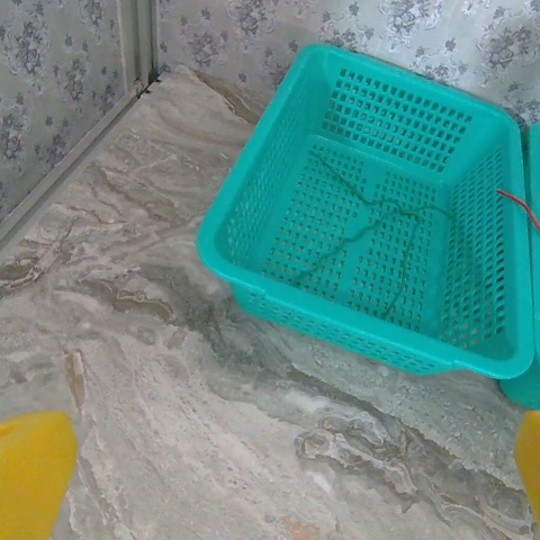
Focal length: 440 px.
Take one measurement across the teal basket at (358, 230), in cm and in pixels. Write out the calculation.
Physical span ≈ 26.0 cm
Edges: (239, 159), (528, 266)
Span in the image = sqrt((528 - 239)^2 + (266 - 159)^2) = 308 px
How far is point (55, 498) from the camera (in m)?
0.089
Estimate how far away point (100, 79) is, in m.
0.549
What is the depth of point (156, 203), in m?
0.462
